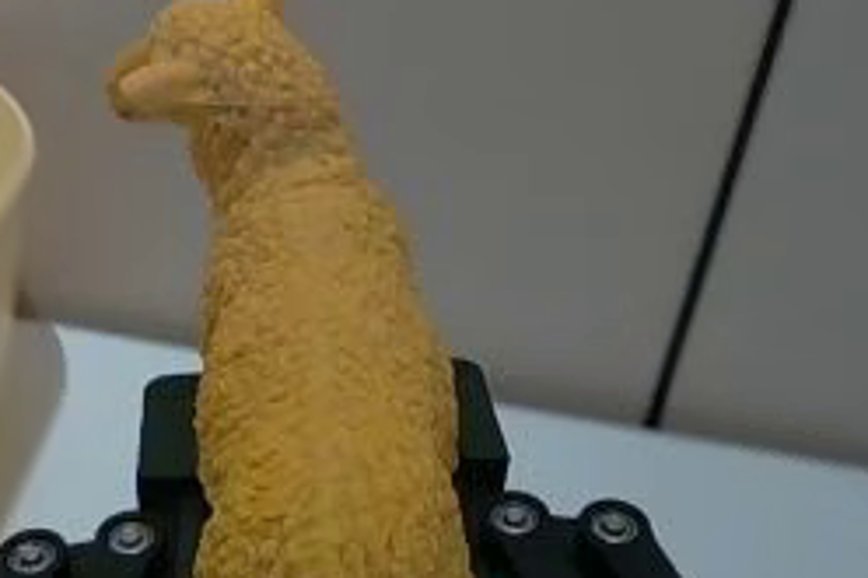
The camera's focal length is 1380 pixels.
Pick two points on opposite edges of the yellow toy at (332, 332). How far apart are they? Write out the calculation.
True size: about 2.6 cm
Edges: (204, 355), (429, 316)
Apparent size = sqrt((429 - 204)^2 + (355 - 316)^2) = 228 px
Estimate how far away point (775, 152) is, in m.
0.328
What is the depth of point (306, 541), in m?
0.139
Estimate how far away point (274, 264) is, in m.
0.156
